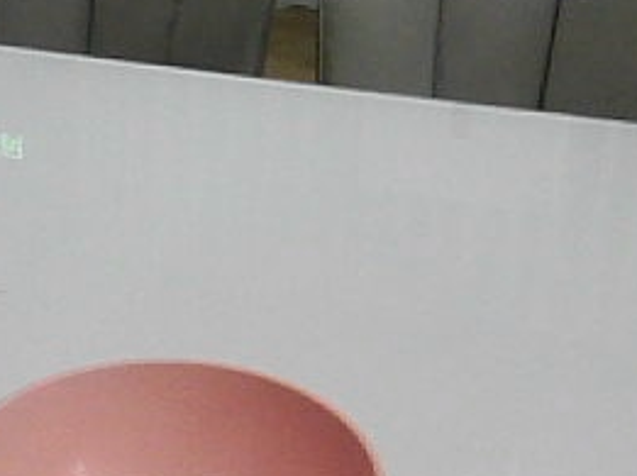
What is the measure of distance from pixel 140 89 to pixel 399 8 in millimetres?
480

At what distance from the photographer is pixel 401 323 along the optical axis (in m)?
0.589

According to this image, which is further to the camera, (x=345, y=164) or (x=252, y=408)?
(x=345, y=164)

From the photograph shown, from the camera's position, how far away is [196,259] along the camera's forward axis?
0.635 m

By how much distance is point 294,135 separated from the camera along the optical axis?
2.688 feet

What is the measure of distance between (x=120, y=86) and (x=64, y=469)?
51.8 centimetres

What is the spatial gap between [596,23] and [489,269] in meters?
0.734

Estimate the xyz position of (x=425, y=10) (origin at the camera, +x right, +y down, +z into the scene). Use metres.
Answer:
(0.113, -0.241, 1.310)

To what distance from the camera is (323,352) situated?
0.558 meters

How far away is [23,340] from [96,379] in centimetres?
14.2

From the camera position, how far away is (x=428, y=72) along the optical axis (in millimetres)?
1328

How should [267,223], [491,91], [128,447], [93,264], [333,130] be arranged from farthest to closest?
[491,91]
[333,130]
[267,223]
[93,264]
[128,447]

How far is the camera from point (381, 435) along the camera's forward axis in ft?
1.636

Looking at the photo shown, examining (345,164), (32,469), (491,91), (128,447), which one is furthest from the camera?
(491,91)

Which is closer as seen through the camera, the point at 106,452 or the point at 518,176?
the point at 106,452

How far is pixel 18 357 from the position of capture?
52.9cm

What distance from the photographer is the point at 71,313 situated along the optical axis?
57.1 centimetres

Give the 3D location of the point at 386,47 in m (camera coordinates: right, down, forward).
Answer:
(0.071, -0.200, 1.288)

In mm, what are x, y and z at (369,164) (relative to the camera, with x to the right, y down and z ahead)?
(33, -47, 779)

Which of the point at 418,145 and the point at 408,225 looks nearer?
the point at 408,225

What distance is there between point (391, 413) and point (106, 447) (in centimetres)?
14.5

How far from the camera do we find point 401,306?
0.605 metres

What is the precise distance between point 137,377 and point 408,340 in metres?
0.187
